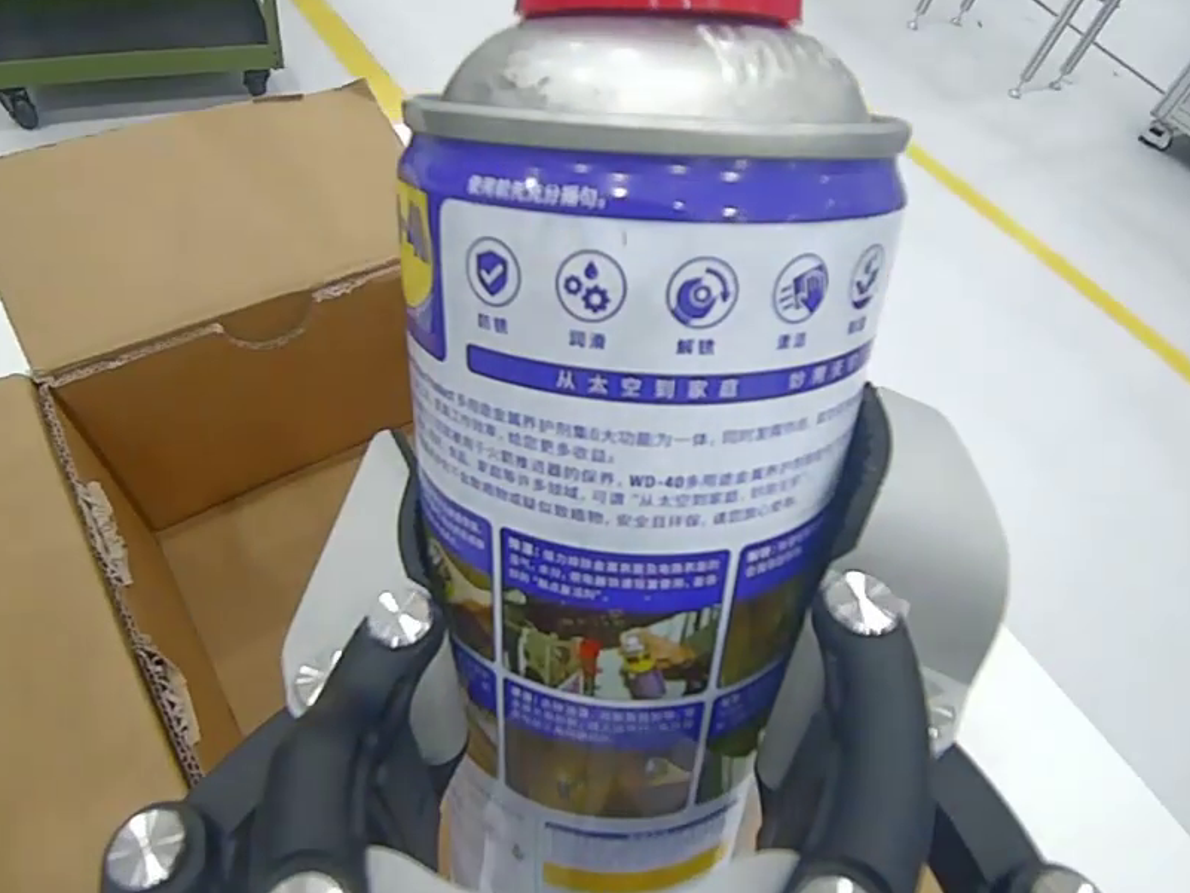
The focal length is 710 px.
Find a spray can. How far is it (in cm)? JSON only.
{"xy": [641, 395], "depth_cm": 7.5}
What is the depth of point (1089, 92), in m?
2.772
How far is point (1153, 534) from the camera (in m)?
1.454
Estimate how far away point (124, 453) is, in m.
0.387
